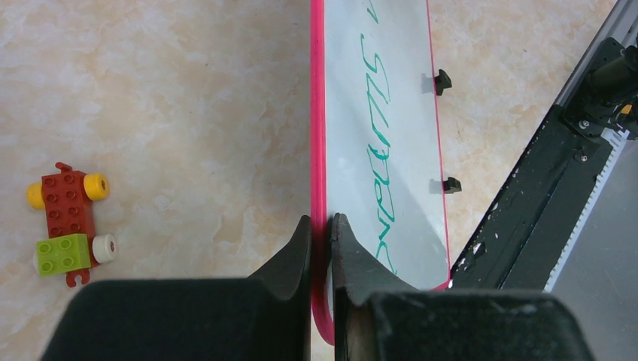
the spot at (377, 249) distance from lens (cm): 18.9
camera proximity the spot at (366, 85) vs the spot at (525, 33): spot at (366, 85)
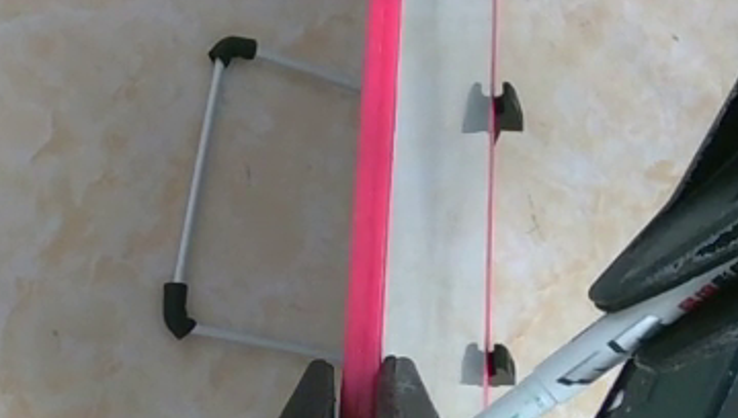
the spot at (488, 273) distance from lens (cm): 48.5
camera proximity the spot at (730, 261) vs the spot at (544, 216): spot at (730, 261)
